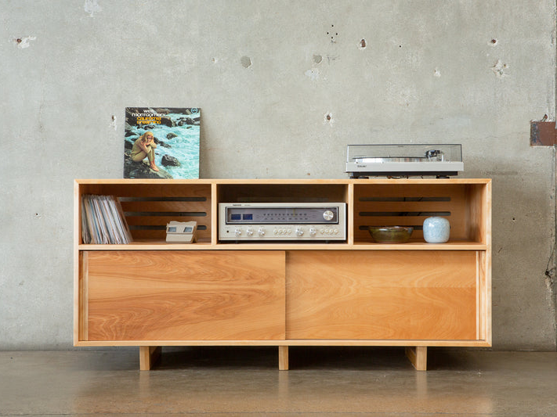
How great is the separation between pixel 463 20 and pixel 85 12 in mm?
2016

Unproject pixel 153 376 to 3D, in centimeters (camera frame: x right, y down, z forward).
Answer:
(-56, 76, 224)

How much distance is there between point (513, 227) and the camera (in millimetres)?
2651

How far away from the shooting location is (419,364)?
2296 mm

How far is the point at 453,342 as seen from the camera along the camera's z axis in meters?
2.21

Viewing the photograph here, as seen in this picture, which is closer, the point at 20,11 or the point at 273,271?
the point at 273,271

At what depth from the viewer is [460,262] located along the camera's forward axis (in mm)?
2235

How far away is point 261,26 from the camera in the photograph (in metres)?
2.66

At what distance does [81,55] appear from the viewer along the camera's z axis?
8.77 ft

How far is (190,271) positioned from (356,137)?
3.68 feet

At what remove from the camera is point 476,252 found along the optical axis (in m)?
2.24

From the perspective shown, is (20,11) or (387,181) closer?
(387,181)

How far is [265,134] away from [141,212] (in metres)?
0.78

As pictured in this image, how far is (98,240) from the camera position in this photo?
227 cm

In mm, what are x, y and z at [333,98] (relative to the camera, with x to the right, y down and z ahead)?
(293, -590, 2654)

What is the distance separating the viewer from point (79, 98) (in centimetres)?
267

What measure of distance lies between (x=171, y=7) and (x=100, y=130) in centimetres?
76

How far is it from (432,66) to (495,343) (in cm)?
151

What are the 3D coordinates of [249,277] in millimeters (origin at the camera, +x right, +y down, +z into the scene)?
(-130, 309, 2236)

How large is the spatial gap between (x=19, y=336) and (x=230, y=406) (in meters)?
1.45
